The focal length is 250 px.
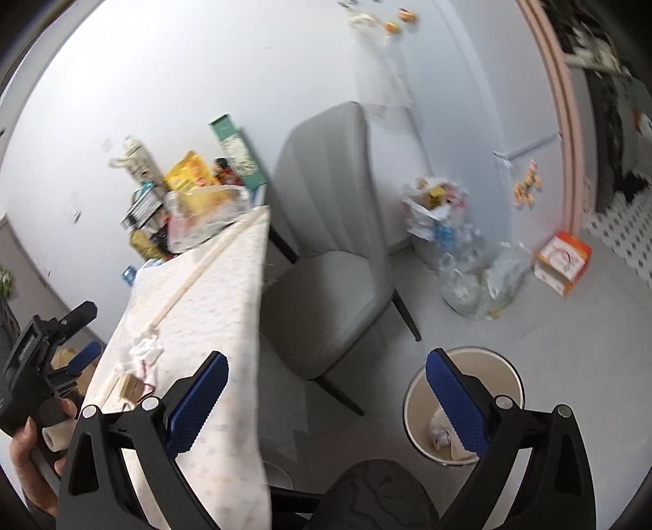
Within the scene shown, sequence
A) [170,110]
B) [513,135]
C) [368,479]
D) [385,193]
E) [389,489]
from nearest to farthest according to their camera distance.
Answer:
[389,489], [368,479], [513,135], [170,110], [385,193]

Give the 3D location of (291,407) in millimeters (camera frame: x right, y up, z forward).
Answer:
(-157, -571, 1015)

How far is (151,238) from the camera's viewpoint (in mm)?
892

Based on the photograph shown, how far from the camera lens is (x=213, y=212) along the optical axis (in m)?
0.621

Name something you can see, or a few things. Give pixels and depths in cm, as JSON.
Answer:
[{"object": "bin", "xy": [419, 396], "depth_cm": 46.3}]

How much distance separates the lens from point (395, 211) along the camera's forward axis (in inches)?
47.94

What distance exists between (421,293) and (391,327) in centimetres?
22.1

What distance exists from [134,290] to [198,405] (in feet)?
2.529

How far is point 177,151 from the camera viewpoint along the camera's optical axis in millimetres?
870

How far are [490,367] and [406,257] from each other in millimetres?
995

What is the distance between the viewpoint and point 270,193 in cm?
105.0

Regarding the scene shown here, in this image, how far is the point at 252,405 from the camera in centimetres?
24.0

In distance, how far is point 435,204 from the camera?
1.014m

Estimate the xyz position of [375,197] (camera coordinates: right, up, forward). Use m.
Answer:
(0.110, 0.185, 0.532)

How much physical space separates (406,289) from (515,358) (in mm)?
628

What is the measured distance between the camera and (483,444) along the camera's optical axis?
0.175 feet

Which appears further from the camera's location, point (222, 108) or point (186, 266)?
point (222, 108)

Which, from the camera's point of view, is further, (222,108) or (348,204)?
(222,108)
